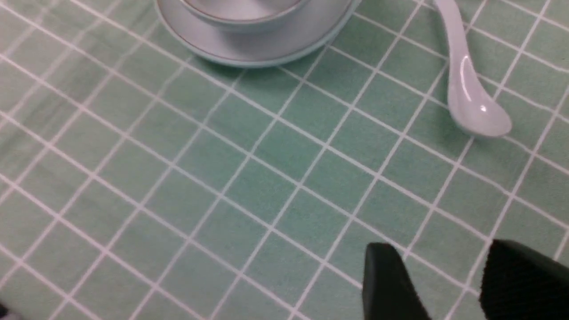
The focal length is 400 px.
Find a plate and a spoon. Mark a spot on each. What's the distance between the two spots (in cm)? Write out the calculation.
Plate: at (261, 49), depth: about 33.6 cm
Spoon: at (478, 116), depth: about 31.5 cm
Offset in the image plane: about 18.0 cm
Depth offset = 33.6 - 31.5 = 2.1 cm
Total distance = sqrt(offset in the image plane^2 + depth offset^2) = sqrt(18.0^2 + 2.1^2) = 18.1 cm
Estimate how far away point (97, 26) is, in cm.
36.7
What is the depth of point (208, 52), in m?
0.338
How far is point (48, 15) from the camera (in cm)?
37.2
